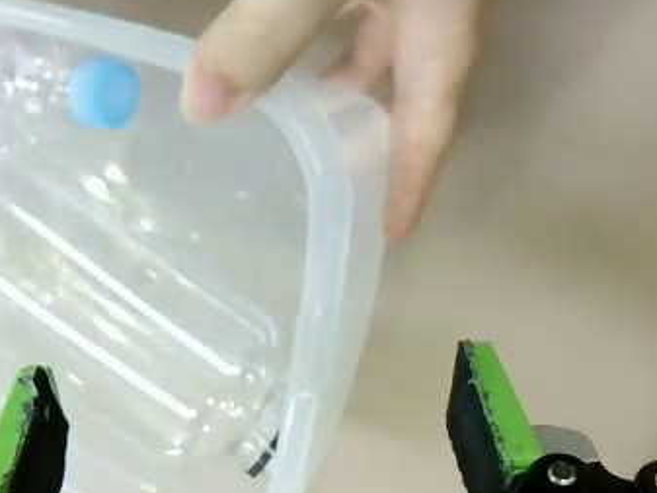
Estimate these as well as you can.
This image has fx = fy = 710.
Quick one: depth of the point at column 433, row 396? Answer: 38.6 centimeters
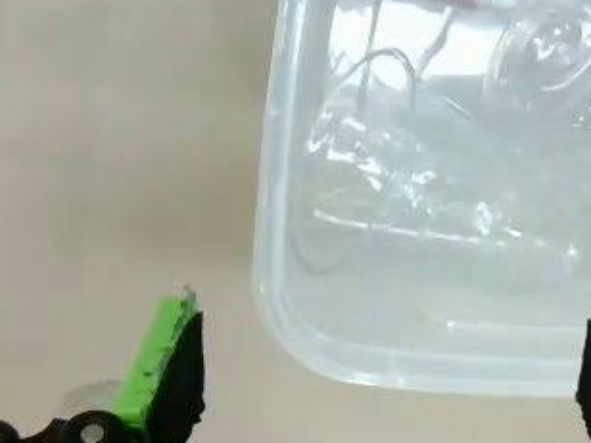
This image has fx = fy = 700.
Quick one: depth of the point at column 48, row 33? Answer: 33.3 centimeters
